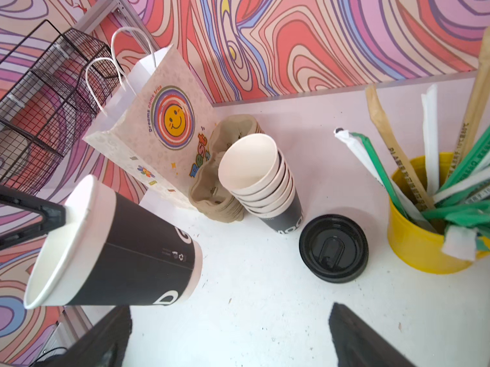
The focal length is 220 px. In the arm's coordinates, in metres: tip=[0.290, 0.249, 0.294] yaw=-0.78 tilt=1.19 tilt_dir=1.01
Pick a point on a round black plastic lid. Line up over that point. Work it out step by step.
Round black plastic lid: pixel (333, 248)
Going straight down, the gripper lands at: (330, 358)
Error right in the image ≈ 0.042 m
Error up in the image ≈ 0.124 m
Image right, in the arm's axes = (cos(yaw), sin(yaw)) = (cos(-0.78), sin(-0.78)) = (0.711, -0.703)
Image up, in the arm's axes = (-sin(yaw), cos(yaw)) = (0.703, 0.711)
Move = error right × image right + error up × image up = 0.042 × (0.711, -0.703) + 0.124 × (0.703, 0.711) = (0.117, 0.059) m
Goal = tip + move = (0.290, 0.249) + (0.117, 0.059) = (0.407, 0.308) m
Distance to move = √(0.117² + 0.059²) = 0.131 m
Lined up to begin with (within 0.02 m)? 0.131 ≥ 0.02, so no
